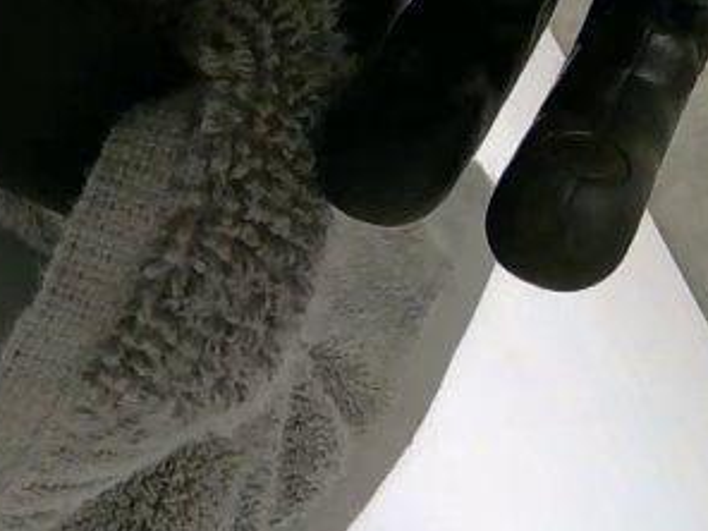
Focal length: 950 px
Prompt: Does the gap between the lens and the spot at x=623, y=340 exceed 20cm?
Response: Yes

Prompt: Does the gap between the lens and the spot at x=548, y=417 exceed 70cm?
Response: No

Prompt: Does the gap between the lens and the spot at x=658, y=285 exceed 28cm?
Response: Yes

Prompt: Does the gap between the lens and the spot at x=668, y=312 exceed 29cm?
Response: Yes

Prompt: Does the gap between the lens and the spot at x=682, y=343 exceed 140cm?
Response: No

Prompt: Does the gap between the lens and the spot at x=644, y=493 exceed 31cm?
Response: Yes

